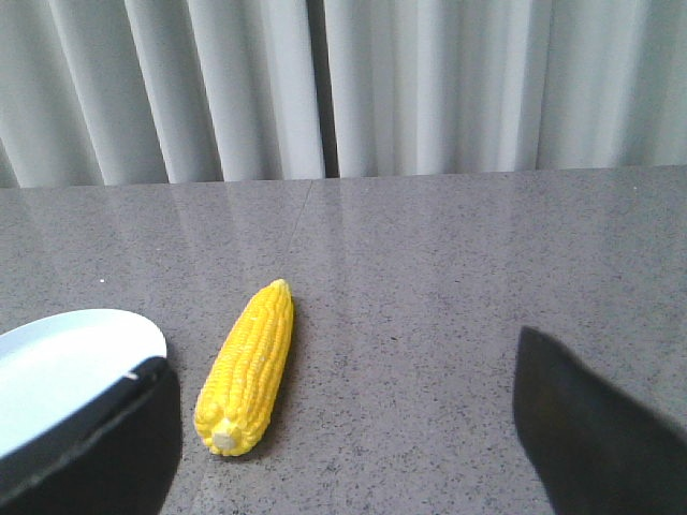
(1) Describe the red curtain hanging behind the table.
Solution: The curtain behind the table is not red; it is a pale grey or white and hangs in vertical folds.
(2) From the camera's point of view, is the corn @ (249, 366) more than 20 centimeters away?
Solution: Yep.
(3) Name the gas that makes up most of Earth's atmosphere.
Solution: Nitrogen
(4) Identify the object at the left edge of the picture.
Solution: It is a white plate, partly cut off by the edge of the picture.
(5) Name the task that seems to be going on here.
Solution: Possibly moving an item onto a dish
